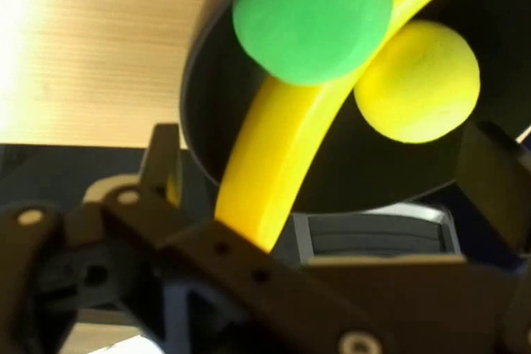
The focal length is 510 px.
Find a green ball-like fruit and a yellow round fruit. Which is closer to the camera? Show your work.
Green ball-like fruit: pixel (316, 8), depth ≈ 18.4 cm
Yellow round fruit: pixel (419, 80), depth ≈ 22.1 cm
Comparison: 18.4 < 22.1
Answer: green ball-like fruit
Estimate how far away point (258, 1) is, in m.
0.187
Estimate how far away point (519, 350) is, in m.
0.068
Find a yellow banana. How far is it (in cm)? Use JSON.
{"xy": [273, 155], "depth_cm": 21.9}
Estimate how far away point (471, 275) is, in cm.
9.1
